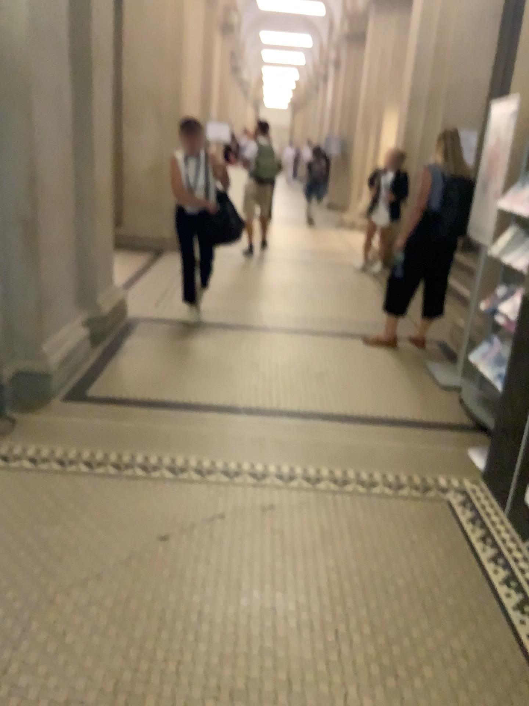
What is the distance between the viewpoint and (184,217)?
16.0 ft

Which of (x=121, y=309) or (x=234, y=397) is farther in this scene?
(x=121, y=309)

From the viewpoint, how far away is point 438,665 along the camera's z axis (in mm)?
1785

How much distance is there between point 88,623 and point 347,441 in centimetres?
169

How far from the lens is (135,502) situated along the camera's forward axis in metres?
2.49

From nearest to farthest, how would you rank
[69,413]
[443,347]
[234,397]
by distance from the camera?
[69,413], [234,397], [443,347]

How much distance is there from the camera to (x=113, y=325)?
446 cm

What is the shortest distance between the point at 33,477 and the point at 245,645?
130 cm

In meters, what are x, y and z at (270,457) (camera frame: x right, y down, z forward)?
(0.03, 0.55, 2.94)

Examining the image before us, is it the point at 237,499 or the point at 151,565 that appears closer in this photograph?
the point at 151,565

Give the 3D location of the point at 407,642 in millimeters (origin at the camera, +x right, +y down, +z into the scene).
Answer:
(447, 921, 1850)

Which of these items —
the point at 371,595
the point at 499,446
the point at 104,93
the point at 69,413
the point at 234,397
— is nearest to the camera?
the point at 371,595

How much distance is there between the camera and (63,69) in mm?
3152

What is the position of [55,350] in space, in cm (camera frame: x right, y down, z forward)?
(-122, 3, 349)

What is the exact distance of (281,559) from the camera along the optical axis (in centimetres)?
220

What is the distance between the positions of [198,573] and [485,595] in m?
1.02

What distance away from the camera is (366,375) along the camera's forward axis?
161 inches

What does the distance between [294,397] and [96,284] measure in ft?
5.65

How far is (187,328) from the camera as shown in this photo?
4793 mm

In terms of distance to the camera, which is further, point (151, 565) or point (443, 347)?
point (443, 347)

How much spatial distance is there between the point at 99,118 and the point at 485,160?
2585 mm

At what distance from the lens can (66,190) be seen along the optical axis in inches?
132

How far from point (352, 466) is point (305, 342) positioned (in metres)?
1.81
